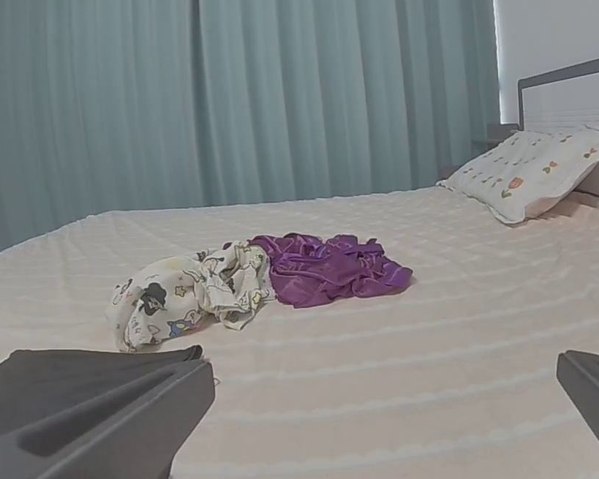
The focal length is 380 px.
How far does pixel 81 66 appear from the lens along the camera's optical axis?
1.97 m

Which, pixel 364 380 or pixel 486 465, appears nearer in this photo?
pixel 486 465

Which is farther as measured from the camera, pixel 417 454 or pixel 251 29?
pixel 251 29

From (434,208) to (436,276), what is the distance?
0.56 metres

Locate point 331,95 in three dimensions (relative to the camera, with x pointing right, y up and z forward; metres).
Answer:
(0.150, 0.727, 1.833)

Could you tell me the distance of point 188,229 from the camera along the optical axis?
1.32m

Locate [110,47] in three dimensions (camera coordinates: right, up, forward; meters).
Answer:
(-1.119, 1.027, 1.911)

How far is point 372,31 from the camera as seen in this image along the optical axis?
5.595 feet

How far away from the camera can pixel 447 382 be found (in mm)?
415

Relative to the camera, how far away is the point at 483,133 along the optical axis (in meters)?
1.81

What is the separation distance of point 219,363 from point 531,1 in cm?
165.2

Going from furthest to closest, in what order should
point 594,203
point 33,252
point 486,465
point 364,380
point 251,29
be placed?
1. point 251,29
2. point 33,252
3. point 594,203
4. point 364,380
5. point 486,465

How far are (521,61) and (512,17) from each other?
23.9 cm

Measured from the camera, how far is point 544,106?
1.21 m

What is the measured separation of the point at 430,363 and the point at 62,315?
67.4 cm

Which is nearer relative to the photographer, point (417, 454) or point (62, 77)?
point (417, 454)

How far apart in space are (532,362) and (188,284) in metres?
0.52

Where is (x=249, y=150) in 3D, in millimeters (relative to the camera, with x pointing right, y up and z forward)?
(-269, 459, 1970)

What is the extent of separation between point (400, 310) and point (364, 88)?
149.7 centimetres

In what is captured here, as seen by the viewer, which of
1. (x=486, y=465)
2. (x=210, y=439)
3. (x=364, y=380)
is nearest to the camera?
(x=486, y=465)

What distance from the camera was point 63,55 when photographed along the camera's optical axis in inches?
77.18

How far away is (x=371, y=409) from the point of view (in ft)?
1.31

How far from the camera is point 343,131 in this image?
1879 mm
